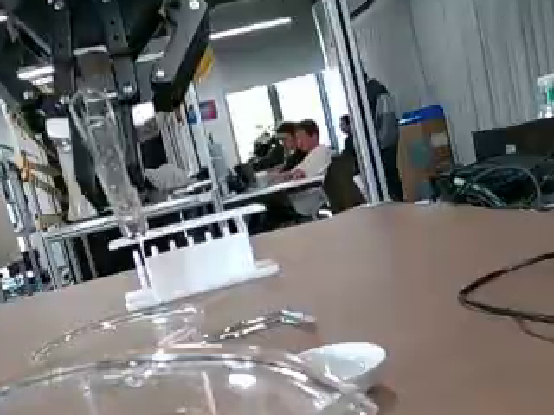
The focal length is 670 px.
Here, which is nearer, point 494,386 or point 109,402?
point 109,402

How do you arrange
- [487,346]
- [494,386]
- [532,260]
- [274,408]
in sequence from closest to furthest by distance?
1. [274,408]
2. [494,386]
3. [487,346]
4. [532,260]

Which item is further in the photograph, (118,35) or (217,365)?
(118,35)

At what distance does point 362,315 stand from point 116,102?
12.47 inches

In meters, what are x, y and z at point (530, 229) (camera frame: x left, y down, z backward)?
(-0.307, 0.028, -0.837)

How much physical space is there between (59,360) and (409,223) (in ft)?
2.019

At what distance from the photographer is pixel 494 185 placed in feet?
3.761

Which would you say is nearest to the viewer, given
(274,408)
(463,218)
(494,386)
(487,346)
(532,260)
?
(274,408)

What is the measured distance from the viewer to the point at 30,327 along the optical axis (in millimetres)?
967

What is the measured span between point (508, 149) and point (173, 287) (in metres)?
0.739

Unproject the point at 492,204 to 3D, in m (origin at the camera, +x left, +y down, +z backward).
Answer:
(-0.338, -0.001, -1.087)

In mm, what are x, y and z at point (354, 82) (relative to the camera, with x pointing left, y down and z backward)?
(-163, -266, -1493)

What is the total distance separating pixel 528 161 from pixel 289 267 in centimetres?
48.4

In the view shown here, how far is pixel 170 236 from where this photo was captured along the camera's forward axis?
101.2 cm

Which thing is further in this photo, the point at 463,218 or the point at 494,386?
the point at 463,218

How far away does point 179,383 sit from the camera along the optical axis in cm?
16.2

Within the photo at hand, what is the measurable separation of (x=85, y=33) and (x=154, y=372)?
0.926 feet

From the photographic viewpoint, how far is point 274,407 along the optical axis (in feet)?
0.478

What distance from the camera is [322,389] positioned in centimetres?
15.2

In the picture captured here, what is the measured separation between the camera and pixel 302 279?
33.69 inches

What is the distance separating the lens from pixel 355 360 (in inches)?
16.60

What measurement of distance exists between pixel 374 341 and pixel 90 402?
39.8 cm

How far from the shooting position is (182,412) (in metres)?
0.160
